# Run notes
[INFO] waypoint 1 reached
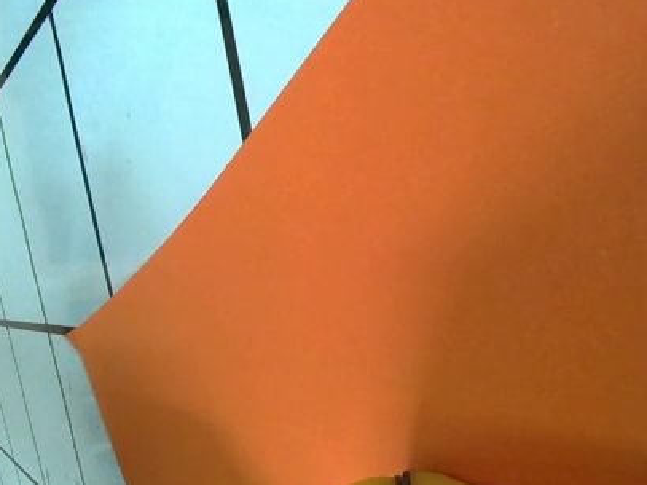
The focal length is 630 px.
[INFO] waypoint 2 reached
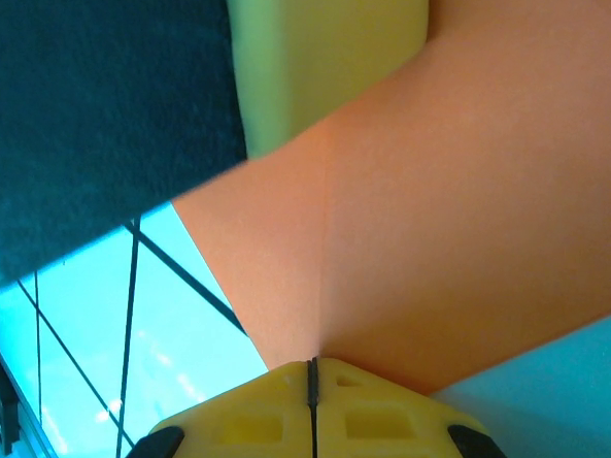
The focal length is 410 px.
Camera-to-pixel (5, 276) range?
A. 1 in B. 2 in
B
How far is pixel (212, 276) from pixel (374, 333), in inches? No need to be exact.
2 in.
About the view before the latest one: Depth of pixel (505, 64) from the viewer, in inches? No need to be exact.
3 in.
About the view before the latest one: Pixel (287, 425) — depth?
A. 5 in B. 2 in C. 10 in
A
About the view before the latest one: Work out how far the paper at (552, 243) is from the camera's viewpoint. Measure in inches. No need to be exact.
3 in.
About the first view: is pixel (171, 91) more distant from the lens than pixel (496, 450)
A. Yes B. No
A
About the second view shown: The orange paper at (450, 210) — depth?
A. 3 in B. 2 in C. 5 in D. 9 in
A
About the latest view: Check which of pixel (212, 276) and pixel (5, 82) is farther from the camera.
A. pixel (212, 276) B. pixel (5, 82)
A
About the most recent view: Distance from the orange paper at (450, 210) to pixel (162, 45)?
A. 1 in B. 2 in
B
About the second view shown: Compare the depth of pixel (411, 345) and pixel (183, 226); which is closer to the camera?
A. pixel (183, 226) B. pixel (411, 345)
B
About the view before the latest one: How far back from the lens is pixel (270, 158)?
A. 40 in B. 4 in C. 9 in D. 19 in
B
